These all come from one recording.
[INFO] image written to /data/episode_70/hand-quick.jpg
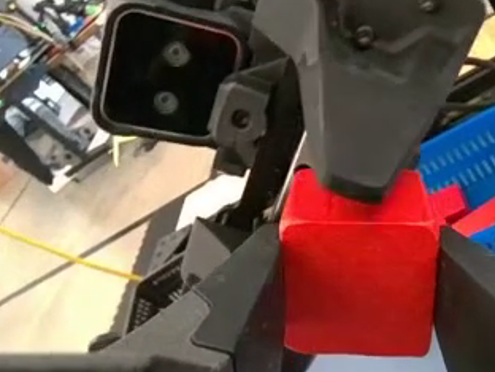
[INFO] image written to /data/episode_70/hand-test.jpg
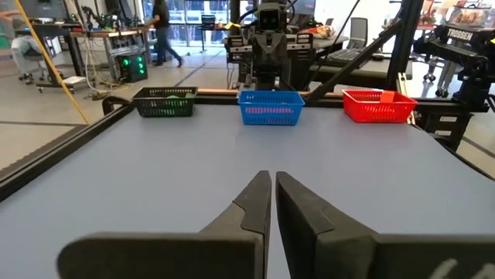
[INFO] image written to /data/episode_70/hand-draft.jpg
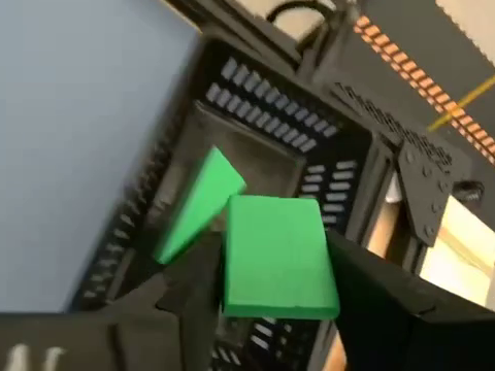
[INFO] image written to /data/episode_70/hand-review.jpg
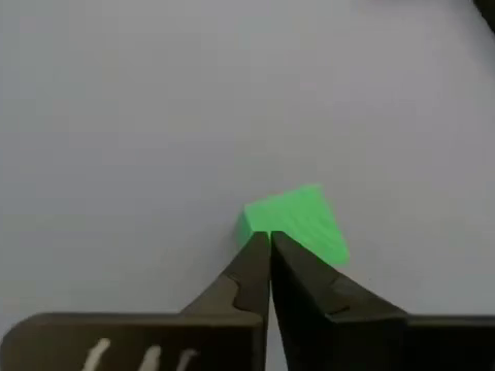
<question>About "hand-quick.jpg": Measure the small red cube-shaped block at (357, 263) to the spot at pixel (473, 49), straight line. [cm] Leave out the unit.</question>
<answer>50.1</answer>
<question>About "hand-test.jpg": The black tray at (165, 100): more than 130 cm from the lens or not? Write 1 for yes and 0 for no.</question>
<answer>0</answer>
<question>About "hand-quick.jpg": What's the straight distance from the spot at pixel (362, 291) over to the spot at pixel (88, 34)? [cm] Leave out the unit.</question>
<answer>506.1</answer>
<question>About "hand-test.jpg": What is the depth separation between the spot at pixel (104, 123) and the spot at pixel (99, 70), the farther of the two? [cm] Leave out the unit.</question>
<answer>400.6</answer>
